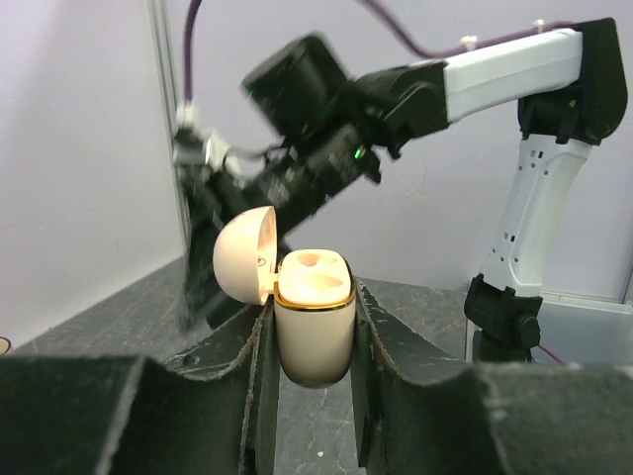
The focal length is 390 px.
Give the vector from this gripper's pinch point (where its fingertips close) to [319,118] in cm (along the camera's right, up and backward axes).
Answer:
(0.0, 10.9, -14.0)

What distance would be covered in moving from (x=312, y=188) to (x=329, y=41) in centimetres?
59.3

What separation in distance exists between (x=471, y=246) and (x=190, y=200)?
0.660 m

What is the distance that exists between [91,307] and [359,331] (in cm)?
82.6

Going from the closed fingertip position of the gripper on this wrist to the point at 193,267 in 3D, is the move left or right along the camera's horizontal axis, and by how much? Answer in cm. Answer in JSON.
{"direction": "left", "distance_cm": 9.7}

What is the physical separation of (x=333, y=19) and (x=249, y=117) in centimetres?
27.8

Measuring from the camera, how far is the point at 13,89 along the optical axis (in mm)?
632

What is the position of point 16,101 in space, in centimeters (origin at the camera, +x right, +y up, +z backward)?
(-50.8, 23.0, -63.7)

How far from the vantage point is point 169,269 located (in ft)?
3.074

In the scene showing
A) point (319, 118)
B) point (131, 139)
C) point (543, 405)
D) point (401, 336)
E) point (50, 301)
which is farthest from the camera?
point (131, 139)

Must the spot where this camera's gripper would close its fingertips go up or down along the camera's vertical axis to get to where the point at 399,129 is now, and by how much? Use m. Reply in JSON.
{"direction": "up", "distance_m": 0.106}

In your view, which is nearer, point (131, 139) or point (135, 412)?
point (135, 412)

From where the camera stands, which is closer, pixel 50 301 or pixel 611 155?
pixel 611 155

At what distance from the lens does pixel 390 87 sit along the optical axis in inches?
11.82

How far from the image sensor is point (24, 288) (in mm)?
678

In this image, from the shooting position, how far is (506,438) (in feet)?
0.101

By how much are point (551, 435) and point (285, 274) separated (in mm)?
84

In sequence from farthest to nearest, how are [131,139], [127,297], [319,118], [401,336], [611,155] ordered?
[131,139] → [127,297] → [611,155] → [319,118] → [401,336]

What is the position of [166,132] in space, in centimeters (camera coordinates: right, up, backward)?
(-38.7, 26.7, -95.8)

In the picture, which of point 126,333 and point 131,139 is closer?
point 126,333

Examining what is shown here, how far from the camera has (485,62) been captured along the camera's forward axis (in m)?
0.333

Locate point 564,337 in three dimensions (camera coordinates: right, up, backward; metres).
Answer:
(0.408, -0.166, -0.646)

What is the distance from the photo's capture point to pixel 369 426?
8.3 centimetres

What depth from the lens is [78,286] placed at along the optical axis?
0.777 metres

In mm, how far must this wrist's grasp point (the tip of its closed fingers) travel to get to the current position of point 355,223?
738

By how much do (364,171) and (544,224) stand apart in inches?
10.60

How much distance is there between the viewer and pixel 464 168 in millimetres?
765
